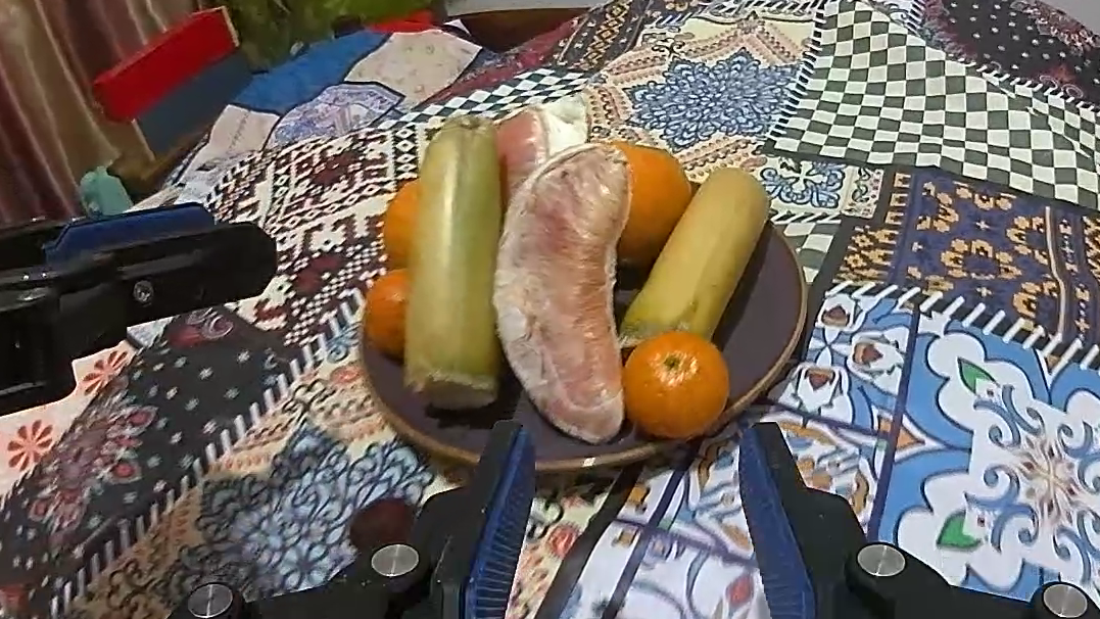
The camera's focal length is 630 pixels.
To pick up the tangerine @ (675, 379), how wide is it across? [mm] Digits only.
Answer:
33
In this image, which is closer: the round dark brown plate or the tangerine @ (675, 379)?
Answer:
tangerine
